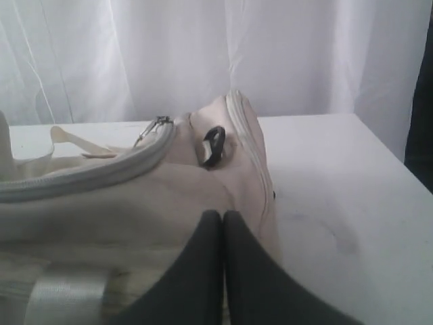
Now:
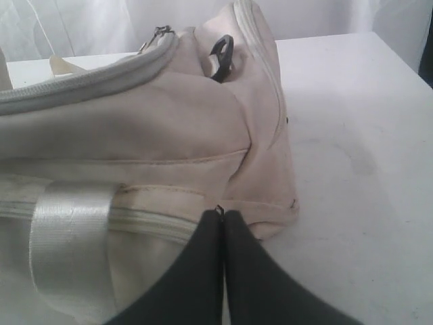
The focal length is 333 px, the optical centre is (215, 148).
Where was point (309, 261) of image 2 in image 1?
out of view
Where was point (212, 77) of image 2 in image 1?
[205, 163]
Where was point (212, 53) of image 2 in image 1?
[205, 138]
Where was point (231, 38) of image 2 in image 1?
[222, 129]
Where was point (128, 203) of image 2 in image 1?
[121, 287]
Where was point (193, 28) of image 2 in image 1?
[189, 114]
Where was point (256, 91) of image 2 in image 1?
[243, 180]
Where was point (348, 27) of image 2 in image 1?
[329, 107]
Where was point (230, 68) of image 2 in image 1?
[221, 155]
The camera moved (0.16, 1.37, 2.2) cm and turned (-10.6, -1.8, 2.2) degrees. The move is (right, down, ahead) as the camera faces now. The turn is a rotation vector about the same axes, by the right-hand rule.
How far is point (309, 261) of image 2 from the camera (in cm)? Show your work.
Match in image 1: out of view, so can't triangulate
Depth ≈ 28.6 cm
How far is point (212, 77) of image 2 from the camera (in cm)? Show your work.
Match in image 1: (205, 163)
Lens distortion: small
Without the rotation = (205, 163) rotated by (10.6, 1.8, -2.2) degrees = (215, 101)
Shift in y = 101 - 77 = 24 px
Pixels from centre = 101 - 148 = -47 px
Depth = (focal length * move down - pixels from centre * move ahead) / shift = (333 * 1.37 - (-47) * 2.2) / 24 = (456.21 - (-103.4)) / 24 = 559.61 / 24 = 23.3 cm
